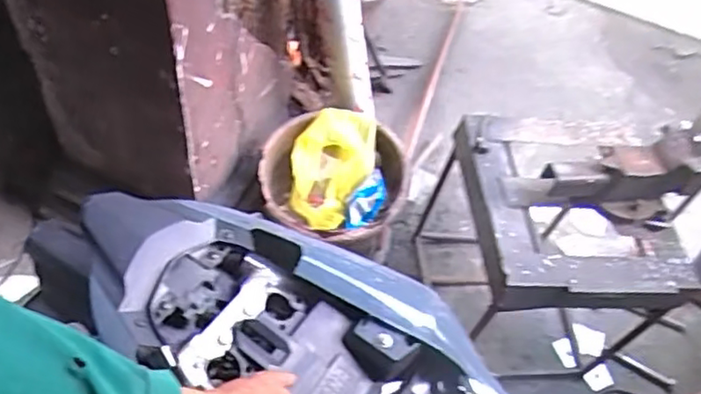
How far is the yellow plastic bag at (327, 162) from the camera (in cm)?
154.4
